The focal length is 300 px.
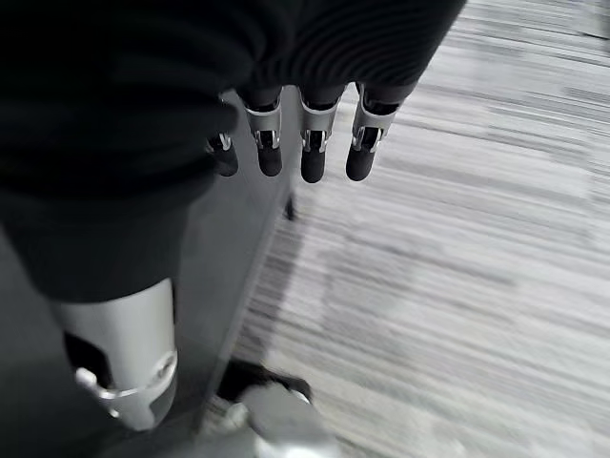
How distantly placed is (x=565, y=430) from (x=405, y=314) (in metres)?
0.30

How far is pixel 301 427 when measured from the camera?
0.27m

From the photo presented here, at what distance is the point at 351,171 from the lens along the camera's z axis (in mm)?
174

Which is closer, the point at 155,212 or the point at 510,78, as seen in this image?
the point at 155,212

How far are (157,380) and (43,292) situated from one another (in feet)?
0.14

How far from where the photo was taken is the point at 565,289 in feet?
1.85

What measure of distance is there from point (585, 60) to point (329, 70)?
1.09 metres

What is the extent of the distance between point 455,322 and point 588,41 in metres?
0.85

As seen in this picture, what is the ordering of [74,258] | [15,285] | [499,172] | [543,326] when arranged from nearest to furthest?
1. [74,258]
2. [15,285]
3. [543,326]
4. [499,172]

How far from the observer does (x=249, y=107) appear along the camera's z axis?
0.448 feet

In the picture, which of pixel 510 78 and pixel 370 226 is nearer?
pixel 370 226

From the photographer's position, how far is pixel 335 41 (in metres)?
0.06

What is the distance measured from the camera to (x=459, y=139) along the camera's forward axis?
70.0 cm

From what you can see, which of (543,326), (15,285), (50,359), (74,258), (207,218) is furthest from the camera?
(543,326)

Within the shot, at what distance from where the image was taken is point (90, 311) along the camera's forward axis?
0.07 meters

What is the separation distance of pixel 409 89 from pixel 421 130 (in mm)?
718

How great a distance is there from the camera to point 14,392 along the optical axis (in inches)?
5.46

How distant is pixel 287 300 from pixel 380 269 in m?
0.20

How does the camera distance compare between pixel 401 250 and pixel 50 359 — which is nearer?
pixel 50 359

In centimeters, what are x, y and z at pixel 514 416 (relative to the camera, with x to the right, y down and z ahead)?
(37.0, 28.6, 50.0)

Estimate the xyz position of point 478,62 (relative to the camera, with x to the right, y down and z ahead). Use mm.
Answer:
(481, -462, 774)

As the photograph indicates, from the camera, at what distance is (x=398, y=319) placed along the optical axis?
571 mm

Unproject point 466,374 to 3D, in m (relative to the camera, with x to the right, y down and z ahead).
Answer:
(0.306, 0.228, 0.528)
